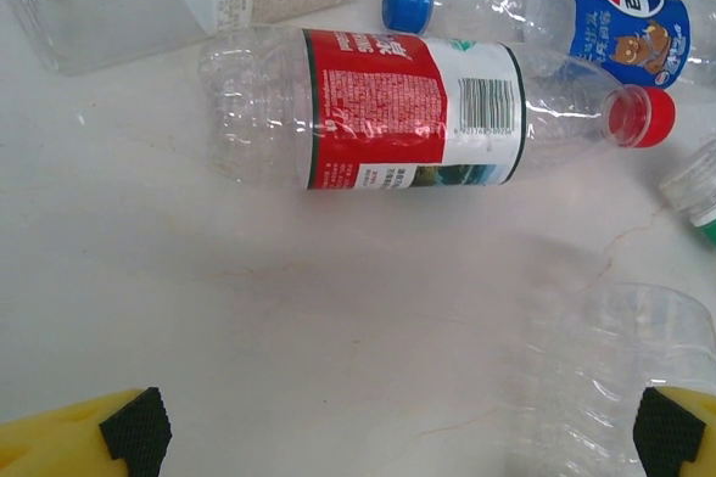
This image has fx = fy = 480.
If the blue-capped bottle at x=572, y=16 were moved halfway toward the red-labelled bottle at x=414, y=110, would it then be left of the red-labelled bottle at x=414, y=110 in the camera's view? No.
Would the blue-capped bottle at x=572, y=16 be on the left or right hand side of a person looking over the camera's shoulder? Right.
